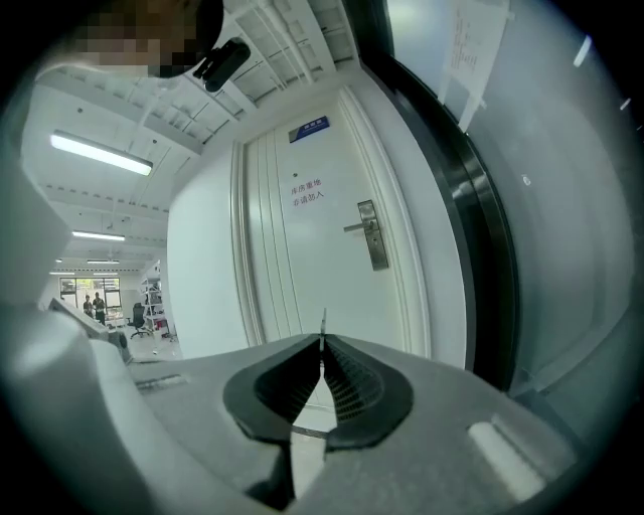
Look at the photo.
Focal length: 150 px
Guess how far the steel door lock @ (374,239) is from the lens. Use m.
0.665 m

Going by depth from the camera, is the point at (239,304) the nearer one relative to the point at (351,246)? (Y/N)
N

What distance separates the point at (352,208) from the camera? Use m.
0.711 m

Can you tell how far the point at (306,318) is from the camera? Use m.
0.767 m

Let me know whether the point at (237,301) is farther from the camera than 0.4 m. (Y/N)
Y

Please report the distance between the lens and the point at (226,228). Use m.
0.948 m

